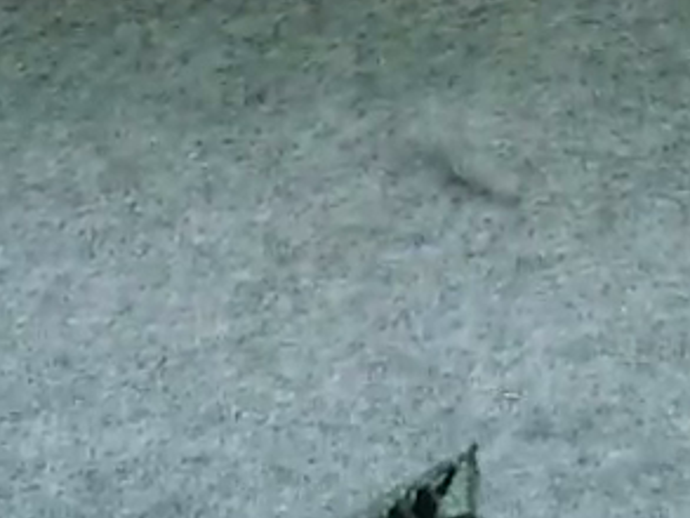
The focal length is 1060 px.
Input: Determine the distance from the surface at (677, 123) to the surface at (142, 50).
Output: It comes to 16.5 centimeters.
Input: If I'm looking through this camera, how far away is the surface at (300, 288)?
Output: The surface at (300, 288) sits about 27.2 centimeters away.
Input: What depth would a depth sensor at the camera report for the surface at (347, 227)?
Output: Roughly 28.0 centimeters from the viewpoint.
